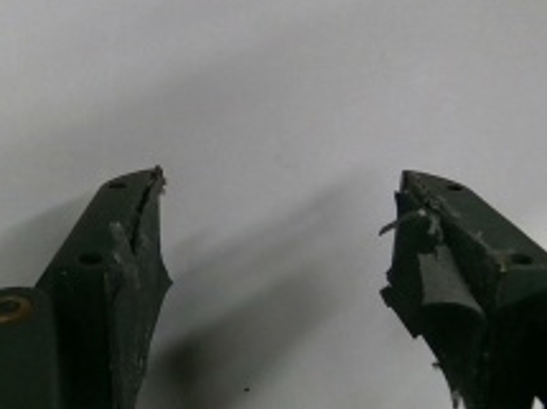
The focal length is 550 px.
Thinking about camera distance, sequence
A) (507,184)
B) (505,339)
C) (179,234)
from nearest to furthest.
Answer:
(505,339)
(179,234)
(507,184)

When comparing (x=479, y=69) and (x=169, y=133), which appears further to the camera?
(x=479, y=69)

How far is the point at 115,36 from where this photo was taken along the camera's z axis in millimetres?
136

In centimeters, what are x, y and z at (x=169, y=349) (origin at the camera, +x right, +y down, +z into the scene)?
(-2.2, 3.0, 11.5)

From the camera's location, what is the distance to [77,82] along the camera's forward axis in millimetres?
129

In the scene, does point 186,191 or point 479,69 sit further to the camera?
point 479,69

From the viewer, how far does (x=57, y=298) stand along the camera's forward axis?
0.230ft

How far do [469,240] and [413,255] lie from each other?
1.4 cm

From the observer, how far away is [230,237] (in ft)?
0.414

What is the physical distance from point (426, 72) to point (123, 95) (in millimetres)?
84

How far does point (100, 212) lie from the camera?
0.084 m

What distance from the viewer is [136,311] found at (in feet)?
0.268

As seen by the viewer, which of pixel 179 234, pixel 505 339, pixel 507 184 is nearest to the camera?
pixel 505 339

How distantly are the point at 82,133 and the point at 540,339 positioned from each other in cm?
10.0

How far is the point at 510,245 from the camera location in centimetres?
7.8

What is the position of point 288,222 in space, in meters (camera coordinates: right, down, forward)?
(0.003, 0.004, 0.131)

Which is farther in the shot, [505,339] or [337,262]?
[337,262]

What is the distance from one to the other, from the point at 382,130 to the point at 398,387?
0.208 feet

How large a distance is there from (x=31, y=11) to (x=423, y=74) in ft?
0.346

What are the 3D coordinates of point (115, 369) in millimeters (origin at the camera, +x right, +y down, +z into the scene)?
(-21, 22, 73)

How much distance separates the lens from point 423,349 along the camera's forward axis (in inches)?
5.09

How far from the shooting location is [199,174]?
0.130 m

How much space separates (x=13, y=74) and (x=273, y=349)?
87 millimetres
